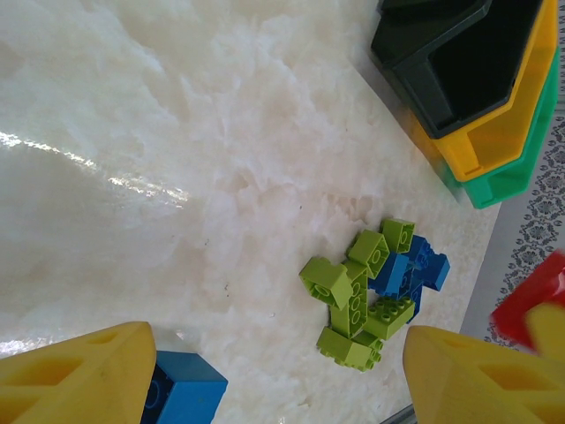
Relative to the end effector, the blue lego at column 387, row 283 falls on the right.
Along the tool axis, the blue brick at column 434, row 276 sits beyond the tool tip by 290 millimeters.
To reach the orange-yellow bin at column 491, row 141, the hand has to go right.
